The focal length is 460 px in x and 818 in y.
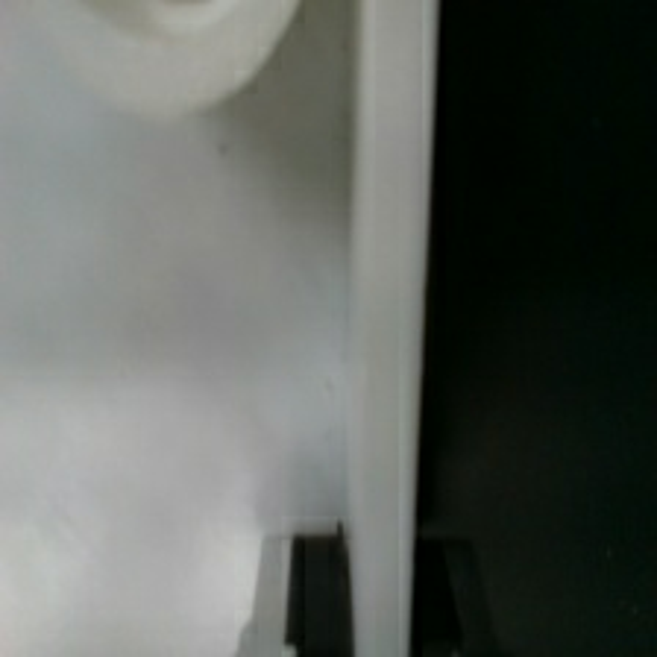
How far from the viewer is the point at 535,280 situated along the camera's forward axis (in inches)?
3.81

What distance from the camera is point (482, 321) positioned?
0.10 m

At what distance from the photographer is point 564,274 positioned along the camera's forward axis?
9.6cm

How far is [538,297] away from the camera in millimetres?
97
